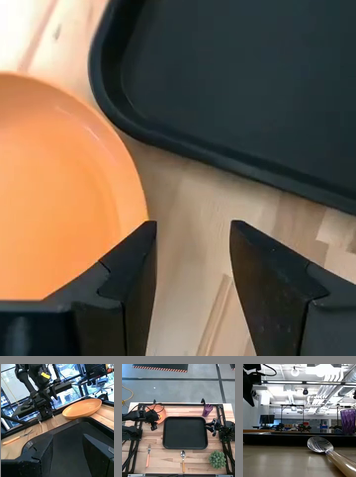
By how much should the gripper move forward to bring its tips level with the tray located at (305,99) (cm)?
Approximately 16.0 centimetres.

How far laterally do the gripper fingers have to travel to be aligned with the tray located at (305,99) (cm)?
Right by 9.6 centimetres.

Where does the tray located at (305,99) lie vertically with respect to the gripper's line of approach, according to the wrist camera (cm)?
Up by 3.0 centimetres.

